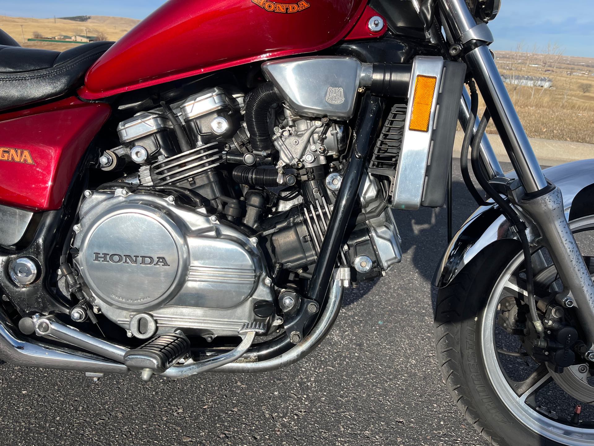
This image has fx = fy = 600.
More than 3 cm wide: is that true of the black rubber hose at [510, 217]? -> no
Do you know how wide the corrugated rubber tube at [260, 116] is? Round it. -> I'd put it at 4 cm.
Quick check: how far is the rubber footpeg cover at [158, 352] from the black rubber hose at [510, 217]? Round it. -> roughly 68 cm
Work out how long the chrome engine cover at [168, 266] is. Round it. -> It measures roughly 39 cm.
